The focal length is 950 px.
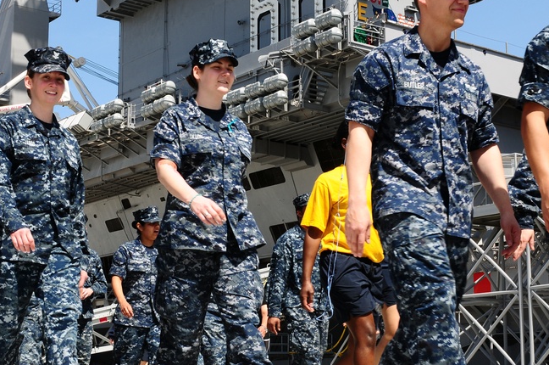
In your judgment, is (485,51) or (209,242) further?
(485,51)

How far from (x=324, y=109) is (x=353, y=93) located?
23.6 m

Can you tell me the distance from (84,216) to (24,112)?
0.67 m

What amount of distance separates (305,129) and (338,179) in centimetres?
2369

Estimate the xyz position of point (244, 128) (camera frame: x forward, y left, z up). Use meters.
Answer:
(5.50, 0.17, 0.31)

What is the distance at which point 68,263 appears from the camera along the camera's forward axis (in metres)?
5.09

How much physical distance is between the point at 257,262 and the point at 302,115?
22951 mm

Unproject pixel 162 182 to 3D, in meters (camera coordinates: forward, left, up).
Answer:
(5.13, 0.61, 0.00)

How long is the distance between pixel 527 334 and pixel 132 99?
2072 centimetres

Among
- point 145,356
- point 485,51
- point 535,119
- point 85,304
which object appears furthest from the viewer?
point 485,51

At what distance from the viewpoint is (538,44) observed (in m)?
4.10

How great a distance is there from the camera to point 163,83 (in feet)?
103

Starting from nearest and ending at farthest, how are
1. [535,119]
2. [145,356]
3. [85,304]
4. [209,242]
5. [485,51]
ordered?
[535,119] → [209,242] → [85,304] → [145,356] → [485,51]

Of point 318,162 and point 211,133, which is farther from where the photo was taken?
point 318,162

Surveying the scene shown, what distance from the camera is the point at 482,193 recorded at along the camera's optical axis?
21218 mm

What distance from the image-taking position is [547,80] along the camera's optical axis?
13.2 feet

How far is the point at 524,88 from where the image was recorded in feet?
13.3

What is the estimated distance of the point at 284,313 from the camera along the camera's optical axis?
8864 millimetres

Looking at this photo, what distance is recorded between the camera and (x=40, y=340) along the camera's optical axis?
7.76 m

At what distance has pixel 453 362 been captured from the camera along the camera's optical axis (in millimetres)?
3714

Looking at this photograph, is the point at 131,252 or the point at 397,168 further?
the point at 131,252

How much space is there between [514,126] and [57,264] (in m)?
27.1

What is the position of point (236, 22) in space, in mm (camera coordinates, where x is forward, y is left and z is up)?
(32335, 1281, 5412)
